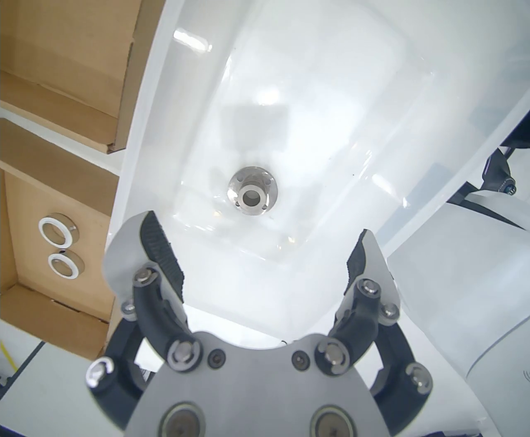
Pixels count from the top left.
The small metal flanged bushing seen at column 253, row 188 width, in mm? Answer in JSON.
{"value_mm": 55}
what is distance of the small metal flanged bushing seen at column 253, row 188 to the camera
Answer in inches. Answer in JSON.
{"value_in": 8}
